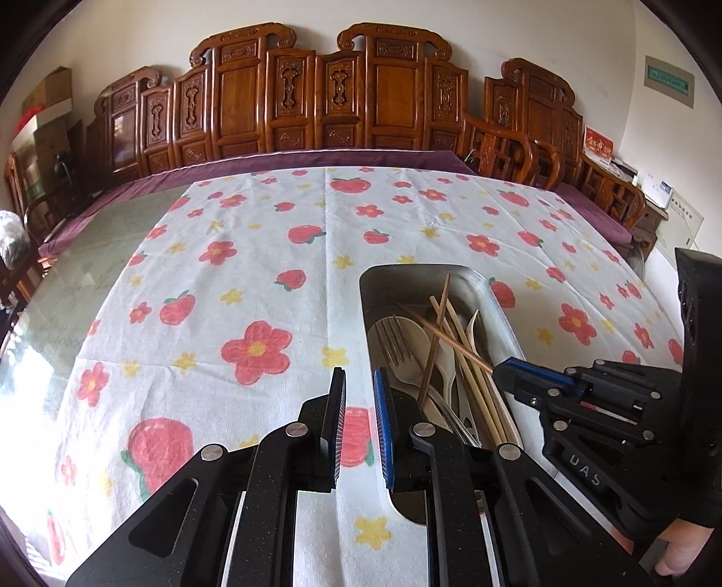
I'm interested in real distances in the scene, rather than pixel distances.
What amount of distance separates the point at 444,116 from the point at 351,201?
0.976 metres

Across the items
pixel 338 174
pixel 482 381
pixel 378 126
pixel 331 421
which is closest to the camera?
pixel 331 421

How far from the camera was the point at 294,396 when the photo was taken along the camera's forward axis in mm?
214

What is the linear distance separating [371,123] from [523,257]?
998mm

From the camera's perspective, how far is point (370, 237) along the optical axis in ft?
1.229

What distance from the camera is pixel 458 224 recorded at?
418mm

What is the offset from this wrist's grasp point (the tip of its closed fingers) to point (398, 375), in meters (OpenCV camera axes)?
(0.030, 0.019, 0.082)

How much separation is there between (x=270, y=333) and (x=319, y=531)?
0.181 m

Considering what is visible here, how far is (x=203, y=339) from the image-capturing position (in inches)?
9.67

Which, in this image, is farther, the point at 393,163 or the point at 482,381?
the point at 393,163

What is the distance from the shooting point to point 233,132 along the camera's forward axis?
97.5 centimetres

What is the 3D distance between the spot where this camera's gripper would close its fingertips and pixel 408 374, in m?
0.092

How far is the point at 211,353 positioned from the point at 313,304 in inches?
4.55

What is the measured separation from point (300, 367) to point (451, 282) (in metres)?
0.164

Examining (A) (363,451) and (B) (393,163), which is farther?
(B) (393,163)

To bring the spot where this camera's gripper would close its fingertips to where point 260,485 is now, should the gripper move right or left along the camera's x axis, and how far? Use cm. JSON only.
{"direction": "left", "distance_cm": 2.4}

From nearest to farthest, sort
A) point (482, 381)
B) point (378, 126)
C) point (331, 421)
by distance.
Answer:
point (331, 421)
point (482, 381)
point (378, 126)

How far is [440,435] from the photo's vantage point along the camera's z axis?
7.5 centimetres

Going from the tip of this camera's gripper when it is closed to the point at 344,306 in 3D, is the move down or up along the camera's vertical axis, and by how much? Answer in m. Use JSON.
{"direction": "up", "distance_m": 0.035}

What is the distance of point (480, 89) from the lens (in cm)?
94.8

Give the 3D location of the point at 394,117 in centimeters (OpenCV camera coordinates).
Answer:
(14.8, -83.9, 101.1)

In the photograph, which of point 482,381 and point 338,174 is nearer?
point 482,381

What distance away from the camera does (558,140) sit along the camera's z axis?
102.9cm

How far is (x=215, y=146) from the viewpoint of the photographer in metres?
0.997

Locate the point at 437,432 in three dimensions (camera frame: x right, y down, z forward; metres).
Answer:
(0.024, 0.038, 0.076)

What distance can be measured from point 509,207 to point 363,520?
58.9 cm

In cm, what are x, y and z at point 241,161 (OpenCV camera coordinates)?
(-49.2, -59.9, 95.5)
